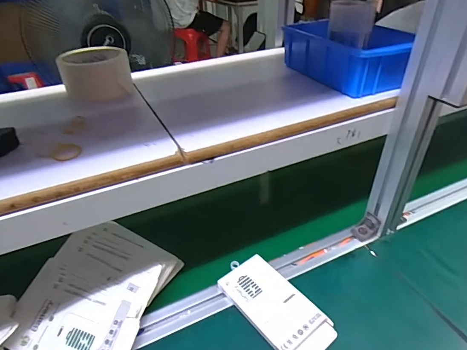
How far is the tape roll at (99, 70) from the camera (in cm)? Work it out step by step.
Opposite edges: (58, 70), (130, 70)
Physical size ≈ 11.6 cm
Apparent size = 130 - 58 = 72 px
Focal length ≈ 330 px
Distance = focal length × physical size / apparent size = 330 × 11.6 / 72 = 53.2 cm
